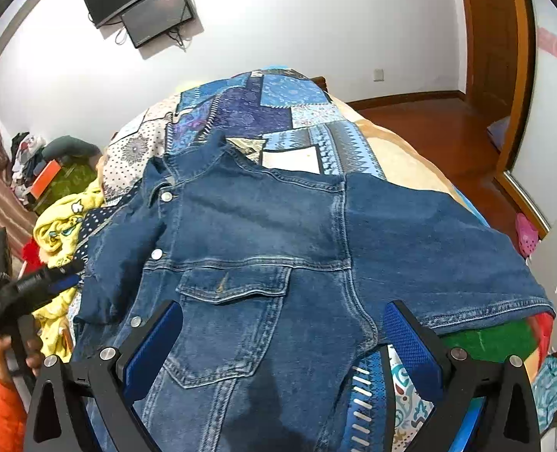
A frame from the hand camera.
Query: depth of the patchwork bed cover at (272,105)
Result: 60.1 centimetres
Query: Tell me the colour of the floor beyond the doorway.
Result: The floor is reddish brown.
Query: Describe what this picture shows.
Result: A blue denim jacket is spread out on a bed with a patchwork cover, with dark gripper fingers at the bottom of the view and a doorway in the background.
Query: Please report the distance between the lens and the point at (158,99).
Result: 127.4 centimetres
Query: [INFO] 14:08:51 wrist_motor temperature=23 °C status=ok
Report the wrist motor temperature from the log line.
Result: 23 °C
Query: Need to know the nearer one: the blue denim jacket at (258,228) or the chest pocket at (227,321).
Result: the chest pocket
